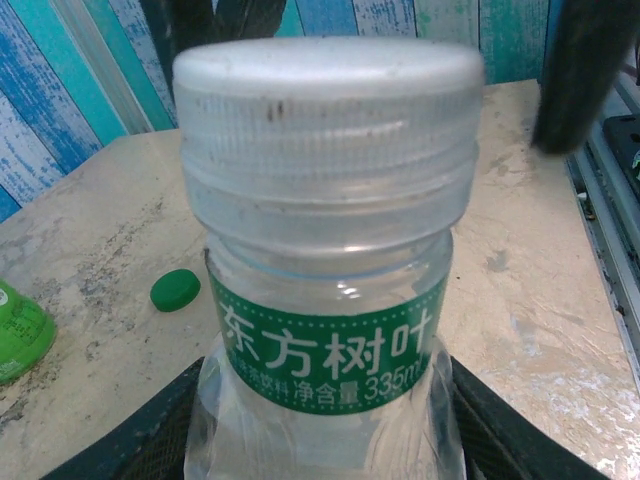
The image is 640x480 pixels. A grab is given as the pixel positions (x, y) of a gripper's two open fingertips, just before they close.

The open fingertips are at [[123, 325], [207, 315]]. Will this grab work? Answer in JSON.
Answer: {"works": false, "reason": "misses"}

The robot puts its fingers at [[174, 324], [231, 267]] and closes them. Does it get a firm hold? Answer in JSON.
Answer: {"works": false, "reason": "misses"}

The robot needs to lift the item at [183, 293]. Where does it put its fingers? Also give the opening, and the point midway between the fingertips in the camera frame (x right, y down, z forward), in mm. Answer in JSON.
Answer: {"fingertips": [[143, 313], [208, 271]], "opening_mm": 61, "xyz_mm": [-122, 43, 328]}

